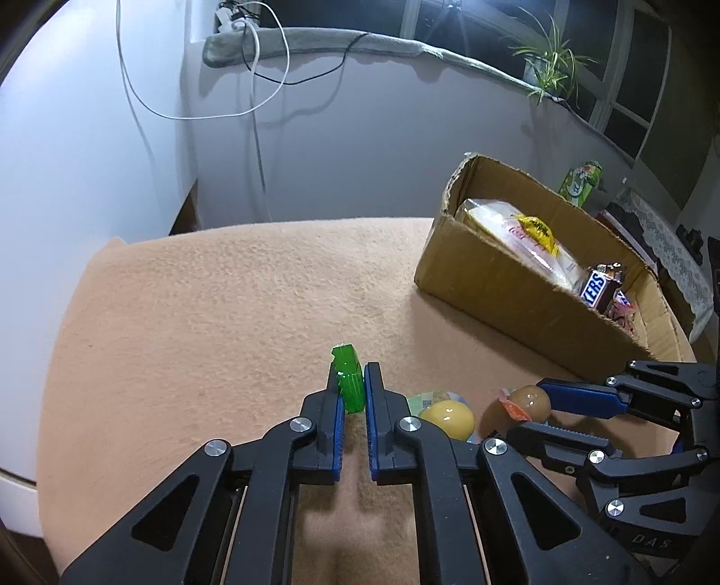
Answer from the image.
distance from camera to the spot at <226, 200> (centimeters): 58.2
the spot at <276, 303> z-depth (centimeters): 16.6
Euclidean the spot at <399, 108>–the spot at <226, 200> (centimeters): 45.0
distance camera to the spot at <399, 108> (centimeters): 49.1
